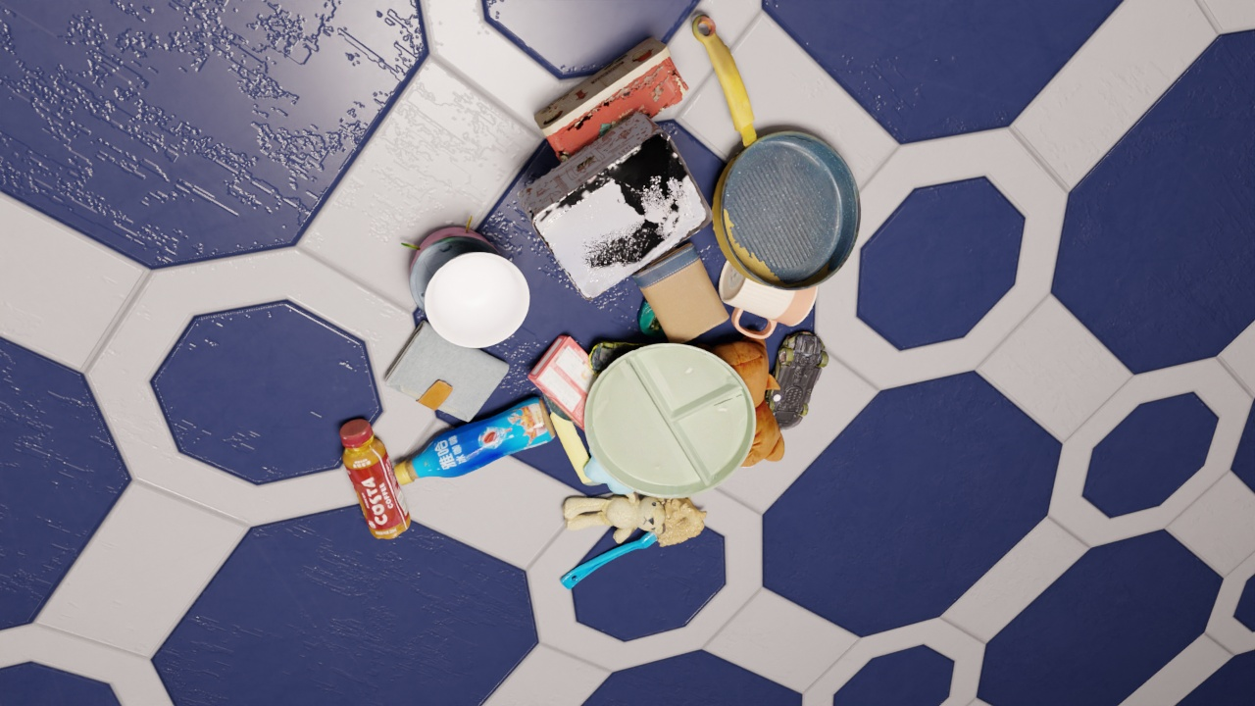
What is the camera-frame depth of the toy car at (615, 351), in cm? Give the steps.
Opposite edges: (594, 374), (645, 343)
Real span across the view ≈ 8.2 cm
Span in the image = √((645 − 594)² + (374 − 343)²) = 60 px
Focal length ≈ 900 px
Distance from the camera = focal length × real span ÷ span in the image = 900 × 8.2 ÷ 60 = 123.0 cm
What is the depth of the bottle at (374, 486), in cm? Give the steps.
Opposite edges: (349, 420), (396, 537)
Real span across the view ≈ 17.0 cm
Span in the image = √((396 − 349)² + (537 − 420)²) = 126 px
Distance from the camera = focal length × real span ÷ span in the image = 900 × 17.0 ÷ 126 = 121.4 cm
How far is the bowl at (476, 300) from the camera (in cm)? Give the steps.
Opposite edges: (423, 300), (530, 300)
Real span across the view ≈ 12.4 cm
Span in the image = 530 − 423 = 107 px
Distance from the camera = focal length × real span ÷ span in the image = 900 × 12.4 ÷ 107 = 104.3 cm
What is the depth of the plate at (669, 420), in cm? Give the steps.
Opposite edges: (584, 420), (755, 420)
Real span across the view ≈ 23.0 cm
Span in the image = 755 − 584 = 171 px
Distance from the camera = focal length × real span ÷ span in the image = 900 × 23.0 ÷ 171 = 121.1 cm
